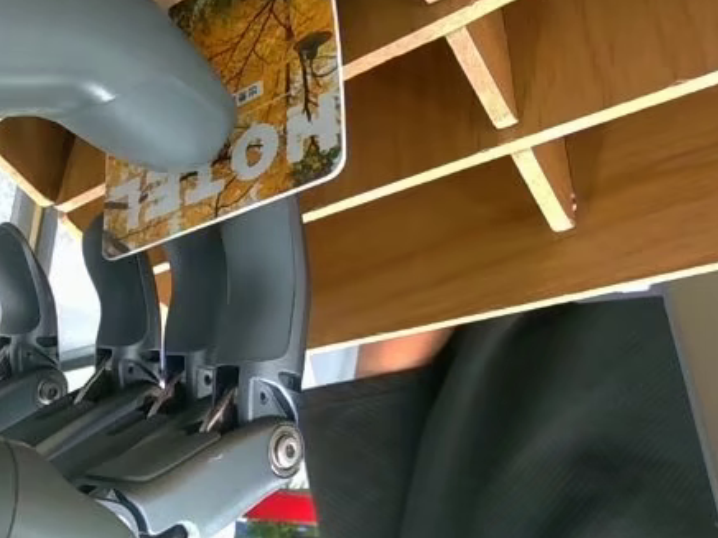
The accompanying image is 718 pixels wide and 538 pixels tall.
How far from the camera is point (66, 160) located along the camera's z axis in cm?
16.5

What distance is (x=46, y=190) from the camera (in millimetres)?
159

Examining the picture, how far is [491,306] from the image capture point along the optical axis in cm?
15.2

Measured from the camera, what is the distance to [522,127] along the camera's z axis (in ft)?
0.43
